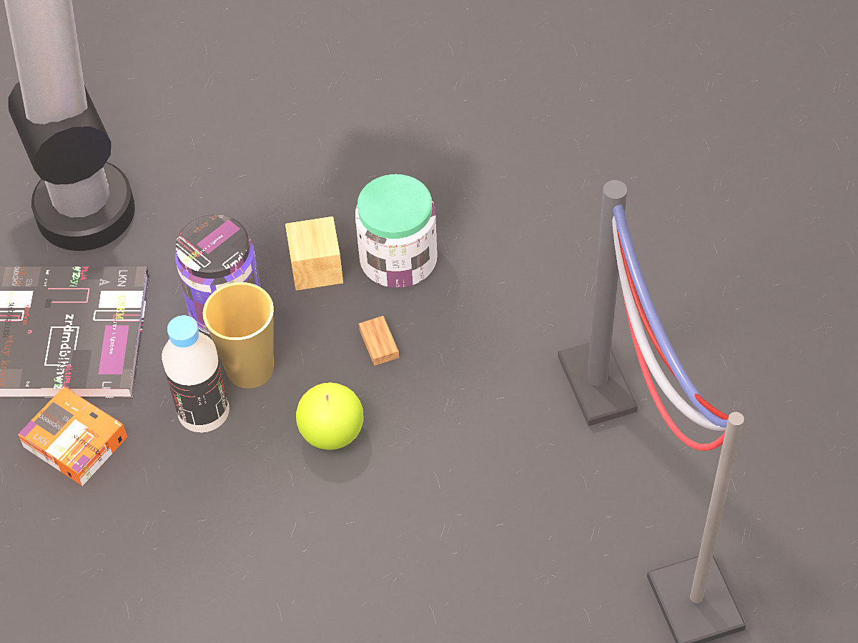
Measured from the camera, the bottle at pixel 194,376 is 1.76m away.
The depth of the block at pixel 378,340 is 1.89m.
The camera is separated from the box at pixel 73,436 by 1.82m.
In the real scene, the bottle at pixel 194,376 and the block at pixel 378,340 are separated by 0.23m, point to point.
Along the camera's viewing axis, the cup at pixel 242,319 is 1.87m out.
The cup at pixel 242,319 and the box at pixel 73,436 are 0.22m apart.
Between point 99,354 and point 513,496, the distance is 0.47m.
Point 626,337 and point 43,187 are 0.69m apart.
